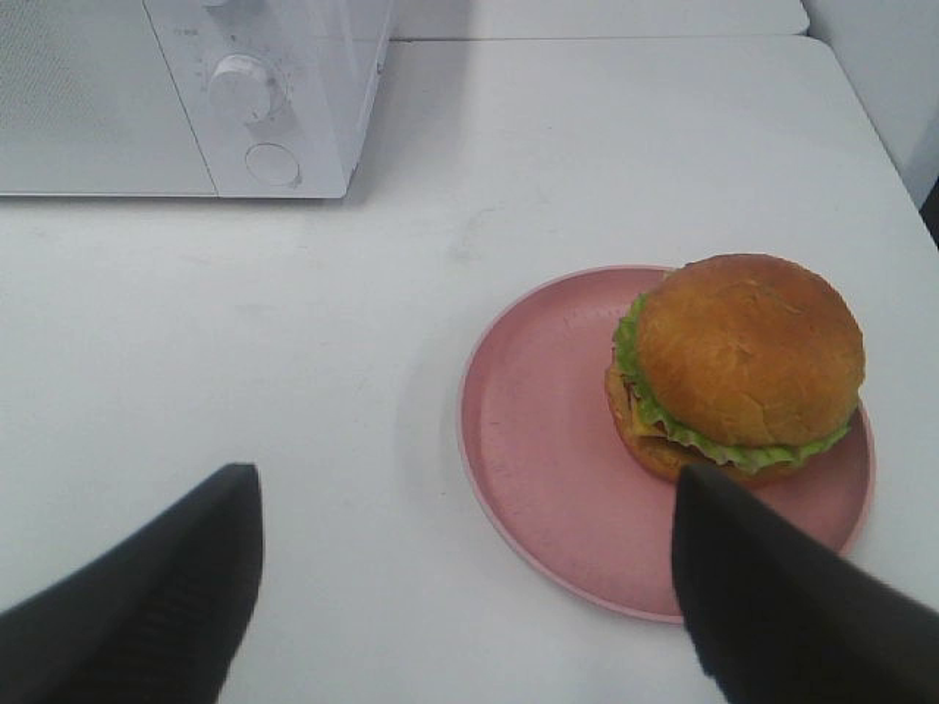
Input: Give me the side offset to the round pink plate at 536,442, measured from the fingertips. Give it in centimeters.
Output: Right: 4.2 cm.
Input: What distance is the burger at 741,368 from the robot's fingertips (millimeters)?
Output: 236 mm.
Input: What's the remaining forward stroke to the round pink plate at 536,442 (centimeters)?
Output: 25.0 cm.
